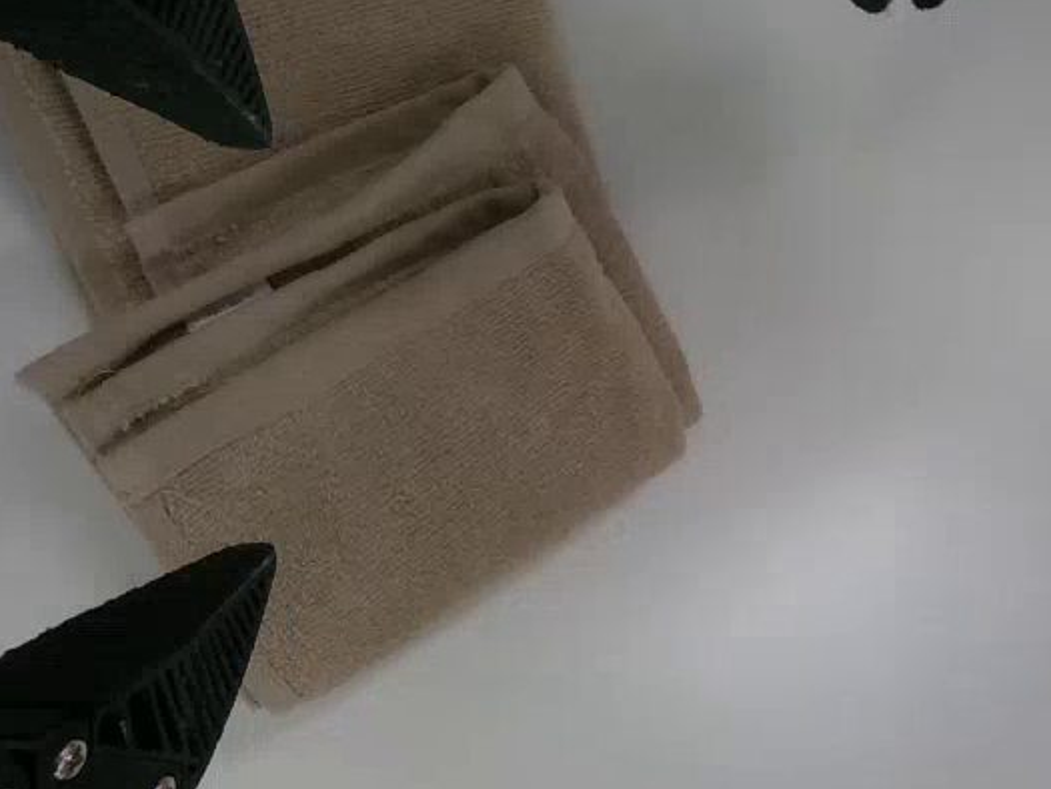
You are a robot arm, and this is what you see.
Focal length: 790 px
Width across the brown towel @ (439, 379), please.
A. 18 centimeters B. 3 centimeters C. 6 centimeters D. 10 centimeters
A
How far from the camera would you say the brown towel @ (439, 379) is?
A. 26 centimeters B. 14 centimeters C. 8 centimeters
A
